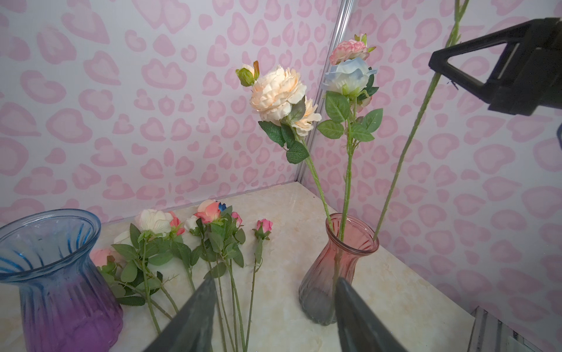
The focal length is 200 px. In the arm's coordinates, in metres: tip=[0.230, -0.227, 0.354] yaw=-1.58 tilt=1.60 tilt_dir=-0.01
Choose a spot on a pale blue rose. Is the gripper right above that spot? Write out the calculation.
Pale blue rose: pixel (350, 75)
Going straight down, the gripper lands: below the picture
Error right in the picture ≈ 0.112 m
Error up in the picture ≈ 0.300 m
Picture right, in the arm's axes = (cos(yaw), sin(yaw)) = (cos(-1.58), sin(-1.58)) = (-0.009, -1.000)
Picture up, in the arm's axes = (-sin(yaw), cos(yaw)) = (1.000, -0.009)
Move = error right × picture right + error up × picture up = 0.112 × (-0.009, -1.000) + 0.300 × (1.000, -0.009) = (0.299, -0.115) m
Goal = tip + move = (0.230, -0.227) + (0.299, -0.115) = (0.529, -0.342) m
Length of the move = √(0.299² + (-0.115)²) = 0.320 m
Lined up (within 0.02 m)? 0.320 ≥ 0.02, so no
